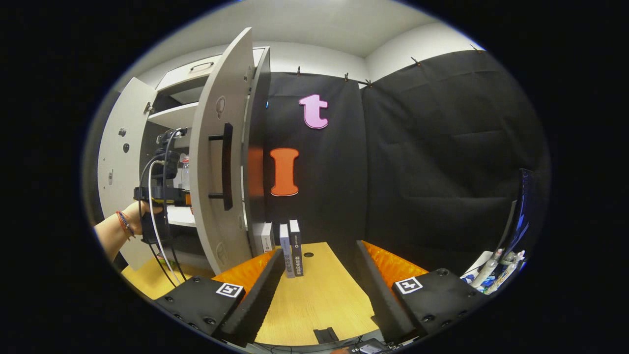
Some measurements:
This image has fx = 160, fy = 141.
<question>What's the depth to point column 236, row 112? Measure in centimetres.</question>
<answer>31.2 centimetres</answer>
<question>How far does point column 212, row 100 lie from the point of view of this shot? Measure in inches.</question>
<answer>6.9 inches</answer>
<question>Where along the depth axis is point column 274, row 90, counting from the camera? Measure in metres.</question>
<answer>0.852 metres</answer>
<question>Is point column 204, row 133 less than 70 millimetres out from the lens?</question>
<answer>Nope</answer>
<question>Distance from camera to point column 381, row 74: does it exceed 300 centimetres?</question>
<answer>Nope</answer>
